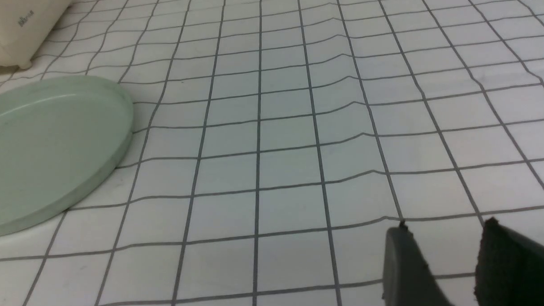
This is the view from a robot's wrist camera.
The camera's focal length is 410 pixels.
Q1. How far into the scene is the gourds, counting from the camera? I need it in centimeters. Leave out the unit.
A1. not found

Q2. Estimate depth: the spot at column 222, row 261. I need it in centimeters. Leave out the unit.
A2. 25.6

Q3. Find the plate and give the pixel.
A3. column 48, row 146

